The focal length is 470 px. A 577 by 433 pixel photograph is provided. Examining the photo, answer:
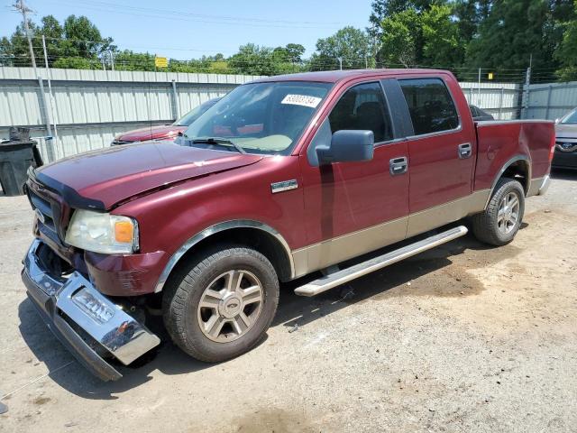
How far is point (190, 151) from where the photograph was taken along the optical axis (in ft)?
11.8

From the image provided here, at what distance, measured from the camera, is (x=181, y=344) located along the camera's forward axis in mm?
3088

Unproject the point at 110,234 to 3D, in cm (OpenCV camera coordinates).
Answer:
(-106, 11, 280)

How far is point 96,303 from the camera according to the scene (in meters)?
2.88

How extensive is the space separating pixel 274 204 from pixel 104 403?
5.54ft

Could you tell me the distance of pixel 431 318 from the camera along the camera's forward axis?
3.94 metres

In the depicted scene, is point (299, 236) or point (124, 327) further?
point (299, 236)

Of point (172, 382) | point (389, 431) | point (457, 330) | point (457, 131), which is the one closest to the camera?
point (389, 431)

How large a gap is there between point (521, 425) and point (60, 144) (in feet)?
44.9

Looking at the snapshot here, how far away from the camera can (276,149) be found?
350cm

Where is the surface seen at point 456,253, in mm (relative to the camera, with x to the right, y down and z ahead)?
(1985, 442, 5535)

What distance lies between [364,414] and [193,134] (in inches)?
108

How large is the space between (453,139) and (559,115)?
20.7 m

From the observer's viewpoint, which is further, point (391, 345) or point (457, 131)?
point (457, 131)

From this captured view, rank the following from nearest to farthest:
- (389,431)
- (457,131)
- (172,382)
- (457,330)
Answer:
1. (389,431)
2. (172,382)
3. (457,330)
4. (457,131)

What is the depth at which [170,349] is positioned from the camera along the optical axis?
11.7ft

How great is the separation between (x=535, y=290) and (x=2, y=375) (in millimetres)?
4507

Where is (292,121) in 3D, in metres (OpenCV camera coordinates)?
(0.03, -0.75, 3.70)

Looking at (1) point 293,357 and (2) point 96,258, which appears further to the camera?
(1) point 293,357

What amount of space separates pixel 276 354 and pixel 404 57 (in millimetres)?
60580

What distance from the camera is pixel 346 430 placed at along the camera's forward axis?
104 inches

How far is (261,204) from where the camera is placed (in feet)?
10.7

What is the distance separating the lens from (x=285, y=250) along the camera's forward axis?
3475 mm
